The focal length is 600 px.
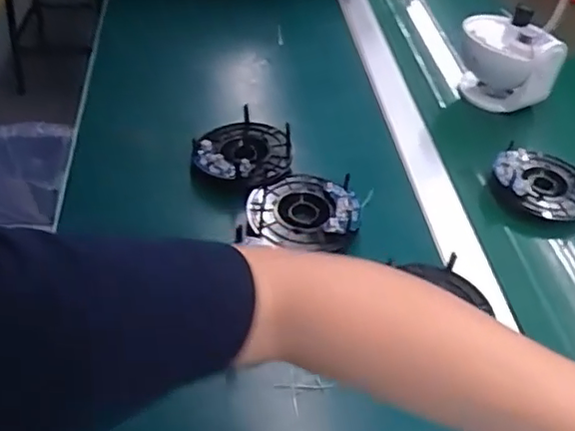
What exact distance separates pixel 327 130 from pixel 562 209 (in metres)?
0.391

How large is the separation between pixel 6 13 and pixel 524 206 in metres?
1.683

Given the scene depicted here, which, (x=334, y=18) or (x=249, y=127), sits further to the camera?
(x=334, y=18)

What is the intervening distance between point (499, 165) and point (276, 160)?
0.750 feet

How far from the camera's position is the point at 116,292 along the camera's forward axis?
259 millimetres

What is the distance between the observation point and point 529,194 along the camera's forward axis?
592 mm

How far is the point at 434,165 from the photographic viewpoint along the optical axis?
3.949ft

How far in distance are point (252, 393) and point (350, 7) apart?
0.703m

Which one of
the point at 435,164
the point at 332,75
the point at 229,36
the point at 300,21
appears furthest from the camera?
the point at 435,164

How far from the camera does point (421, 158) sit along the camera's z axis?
3.973 feet

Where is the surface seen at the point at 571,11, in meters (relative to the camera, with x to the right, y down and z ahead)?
(0.482, -0.347, 1.011)

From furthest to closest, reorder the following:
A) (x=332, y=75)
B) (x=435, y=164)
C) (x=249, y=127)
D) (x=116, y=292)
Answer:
(x=435, y=164)
(x=332, y=75)
(x=249, y=127)
(x=116, y=292)

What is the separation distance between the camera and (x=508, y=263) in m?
0.636

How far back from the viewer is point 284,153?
599 millimetres

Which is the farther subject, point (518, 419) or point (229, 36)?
point (229, 36)

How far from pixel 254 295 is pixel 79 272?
3.28 inches

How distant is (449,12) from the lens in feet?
3.887

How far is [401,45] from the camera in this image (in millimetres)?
1016

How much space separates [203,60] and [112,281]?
89.7 cm

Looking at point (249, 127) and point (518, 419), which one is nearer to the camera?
point (518, 419)

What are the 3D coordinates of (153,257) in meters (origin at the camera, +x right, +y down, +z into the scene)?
(-0.061, 0.019, 0.273)

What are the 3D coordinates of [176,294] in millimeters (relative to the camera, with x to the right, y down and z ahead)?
(-51, 37, 274)

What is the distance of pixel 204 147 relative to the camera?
58.8 centimetres
